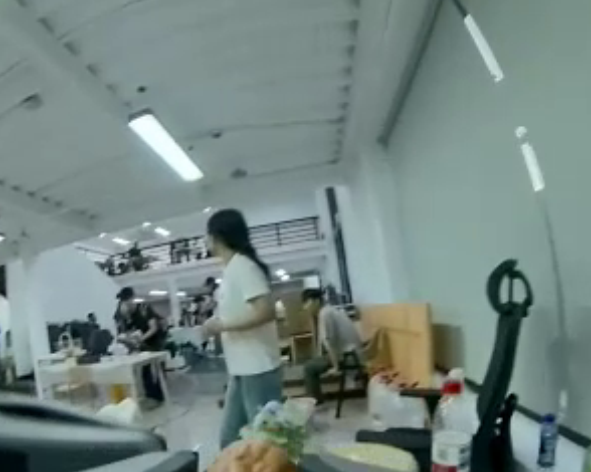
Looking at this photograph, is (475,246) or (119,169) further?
(119,169)

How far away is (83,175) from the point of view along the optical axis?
9.529 feet

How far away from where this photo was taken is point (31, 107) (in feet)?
5.865

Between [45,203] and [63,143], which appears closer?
[63,143]

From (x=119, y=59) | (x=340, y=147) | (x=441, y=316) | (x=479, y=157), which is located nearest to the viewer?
(x=479, y=157)

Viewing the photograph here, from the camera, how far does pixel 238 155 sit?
347.2 cm

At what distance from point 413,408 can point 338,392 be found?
3.450 feet

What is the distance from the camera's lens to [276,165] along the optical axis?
3901 mm

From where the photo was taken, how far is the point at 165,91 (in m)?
2.221

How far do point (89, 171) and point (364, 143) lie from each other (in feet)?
9.423

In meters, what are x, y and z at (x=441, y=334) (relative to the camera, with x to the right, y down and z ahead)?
(1.110, 0.690, 2.111)

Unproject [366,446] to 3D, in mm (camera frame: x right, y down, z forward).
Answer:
(137, 358, 443)

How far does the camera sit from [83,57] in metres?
1.633

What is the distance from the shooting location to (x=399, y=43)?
6.068 ft

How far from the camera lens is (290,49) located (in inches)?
84.39

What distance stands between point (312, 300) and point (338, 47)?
2147mm

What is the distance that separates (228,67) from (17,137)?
186.1 cm

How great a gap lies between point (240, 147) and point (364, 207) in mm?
1490

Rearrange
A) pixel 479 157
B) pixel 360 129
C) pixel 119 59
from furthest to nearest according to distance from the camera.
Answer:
pixel 360 129 > pixel 119 59 > pixel 479 157

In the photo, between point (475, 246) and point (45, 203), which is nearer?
point (475, 246)

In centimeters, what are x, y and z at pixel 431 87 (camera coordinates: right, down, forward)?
(85.6, -95.7, 186.7)

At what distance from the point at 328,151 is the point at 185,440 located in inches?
137.74

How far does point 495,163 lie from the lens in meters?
1.366
